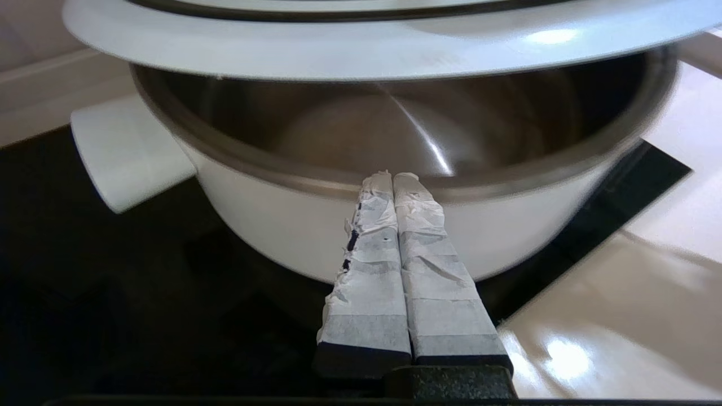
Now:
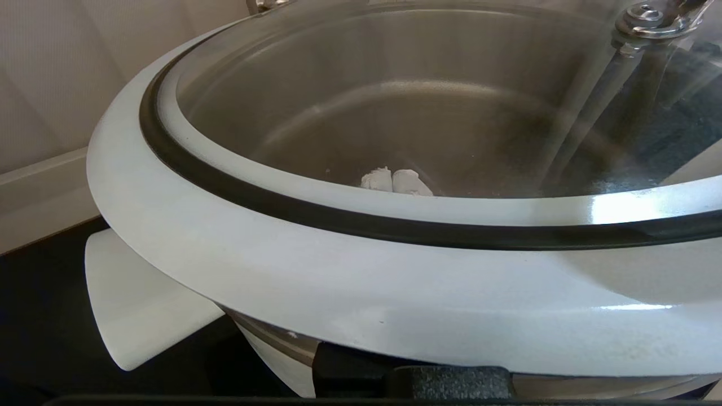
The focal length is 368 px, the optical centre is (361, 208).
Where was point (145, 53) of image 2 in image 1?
out of view
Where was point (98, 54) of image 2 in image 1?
out of view
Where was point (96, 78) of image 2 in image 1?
out of view
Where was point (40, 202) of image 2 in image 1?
[15, 109]
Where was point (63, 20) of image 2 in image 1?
out of view
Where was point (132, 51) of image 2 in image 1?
out of view
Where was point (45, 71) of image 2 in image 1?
out of view
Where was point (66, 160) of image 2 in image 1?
[38, 68]
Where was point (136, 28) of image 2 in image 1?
out of view
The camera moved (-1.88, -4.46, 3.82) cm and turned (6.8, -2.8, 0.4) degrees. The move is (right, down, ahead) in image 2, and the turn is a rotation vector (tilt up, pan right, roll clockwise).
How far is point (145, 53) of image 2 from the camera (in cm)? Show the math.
Match in image 1: out of view, so can't triangulate
Depth ~ 33.2 cm
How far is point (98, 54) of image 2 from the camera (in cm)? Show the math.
Match in image 1: out of view, so can't triangulate
Depth ~ 31.4 cm
